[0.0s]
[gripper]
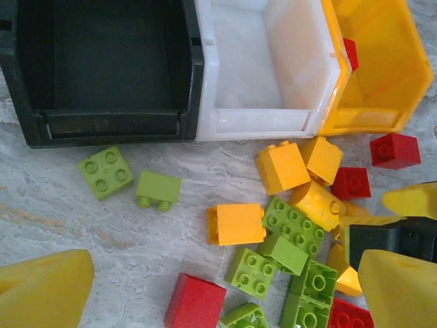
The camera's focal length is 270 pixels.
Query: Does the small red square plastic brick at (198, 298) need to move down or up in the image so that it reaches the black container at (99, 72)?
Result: Up
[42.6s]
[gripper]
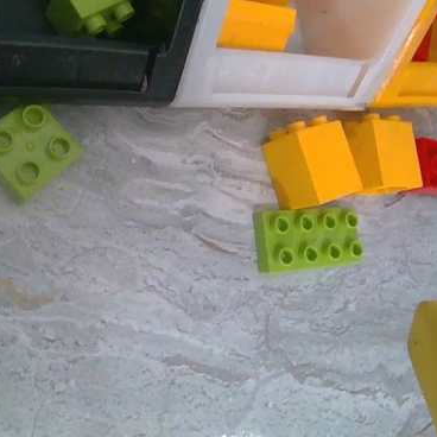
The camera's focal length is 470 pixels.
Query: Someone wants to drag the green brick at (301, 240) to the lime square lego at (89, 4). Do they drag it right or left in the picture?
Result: Left
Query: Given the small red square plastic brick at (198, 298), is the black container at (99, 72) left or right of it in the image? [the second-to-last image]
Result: Left
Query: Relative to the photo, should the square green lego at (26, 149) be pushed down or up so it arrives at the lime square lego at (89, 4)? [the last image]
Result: Up
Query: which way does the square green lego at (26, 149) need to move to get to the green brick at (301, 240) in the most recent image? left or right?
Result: Right
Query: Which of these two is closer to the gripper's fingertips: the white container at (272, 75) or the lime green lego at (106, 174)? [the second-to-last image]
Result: The lime green lego
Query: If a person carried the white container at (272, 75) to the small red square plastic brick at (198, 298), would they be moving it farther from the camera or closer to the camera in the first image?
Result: Closer
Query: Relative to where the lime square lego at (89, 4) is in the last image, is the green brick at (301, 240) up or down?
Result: Down
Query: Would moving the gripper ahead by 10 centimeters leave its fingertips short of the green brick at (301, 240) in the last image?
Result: Yes
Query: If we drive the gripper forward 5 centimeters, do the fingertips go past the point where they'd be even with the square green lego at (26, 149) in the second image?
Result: No
